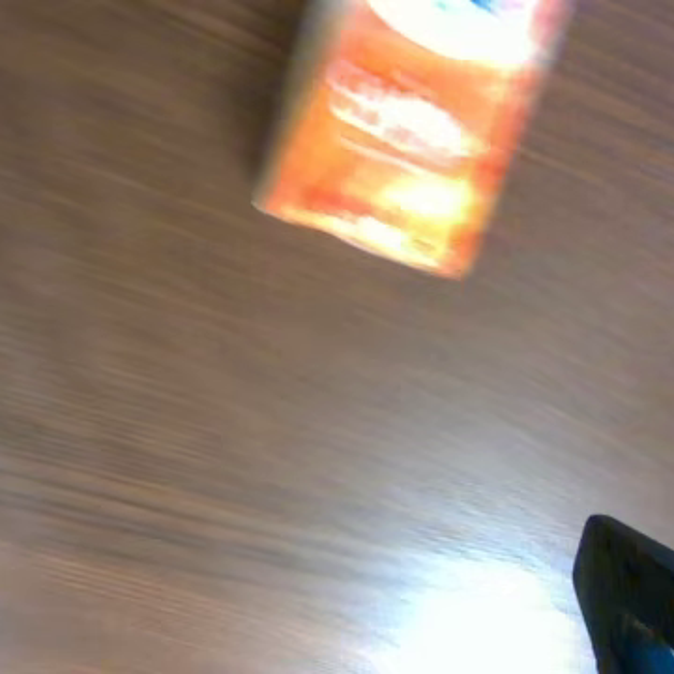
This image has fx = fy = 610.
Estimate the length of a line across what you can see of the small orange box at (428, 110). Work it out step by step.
Physical size: about 6.9 cm
Edge pixels: (293, 61), (516, 143)
Apparent size = sqrt((516 - 293)^2 + (143 - 61)^2) = 238 px
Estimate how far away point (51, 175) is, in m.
0.178
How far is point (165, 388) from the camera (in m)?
0.197
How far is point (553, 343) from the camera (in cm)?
19.3
